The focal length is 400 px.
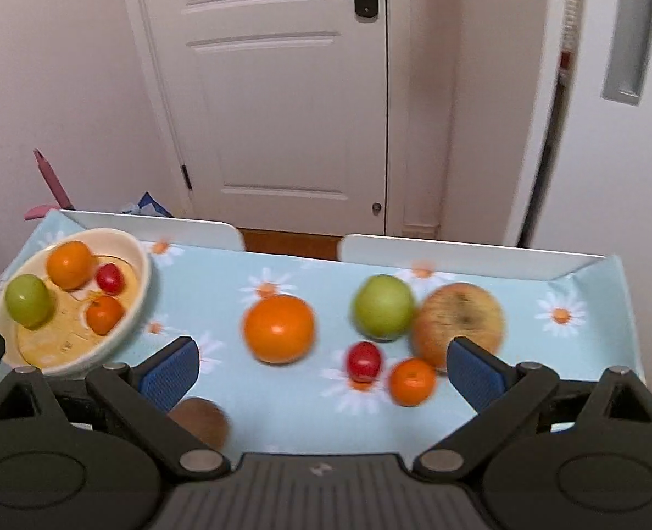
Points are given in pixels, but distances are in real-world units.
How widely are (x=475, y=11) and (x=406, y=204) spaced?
32.14 inches

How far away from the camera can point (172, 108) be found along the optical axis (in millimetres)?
1299

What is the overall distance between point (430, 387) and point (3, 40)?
3.559 feet

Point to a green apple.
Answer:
(383, 305)

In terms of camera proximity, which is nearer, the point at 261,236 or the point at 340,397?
the point at 340,397

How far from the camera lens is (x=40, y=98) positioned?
80.0 centimetres

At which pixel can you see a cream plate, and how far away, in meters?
(139,264), 0.401 meters

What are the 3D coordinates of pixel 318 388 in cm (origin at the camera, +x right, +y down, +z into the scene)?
(-0.6, 9.9, 31.9)

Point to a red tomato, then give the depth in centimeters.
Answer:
[365, 360], 30.8 centimeters

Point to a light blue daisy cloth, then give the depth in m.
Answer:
[205, 292], 0.399 m

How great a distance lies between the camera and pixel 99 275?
382 mm

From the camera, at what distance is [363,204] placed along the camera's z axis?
1.445 meters

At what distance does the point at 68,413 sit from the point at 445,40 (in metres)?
1.175

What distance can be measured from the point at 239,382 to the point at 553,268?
0.313 m

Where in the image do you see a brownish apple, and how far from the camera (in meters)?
(458,322), 0.286 meters

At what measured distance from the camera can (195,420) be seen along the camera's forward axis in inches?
10.47

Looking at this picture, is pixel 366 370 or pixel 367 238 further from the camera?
pixel 367 238

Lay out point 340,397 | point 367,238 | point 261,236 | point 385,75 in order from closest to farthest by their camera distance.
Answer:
1. point 340,397
2. point 367,238
3. point 385,75
4. point 261,236

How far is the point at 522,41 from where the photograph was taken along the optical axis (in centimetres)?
34.6

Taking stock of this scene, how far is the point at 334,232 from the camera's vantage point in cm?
156.4

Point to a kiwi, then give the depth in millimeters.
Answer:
(199, 424), 265 millimeters

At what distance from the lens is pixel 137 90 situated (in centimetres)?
120.0

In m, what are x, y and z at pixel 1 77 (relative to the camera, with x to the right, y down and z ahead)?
(-0.760, -0.428, 0.655)
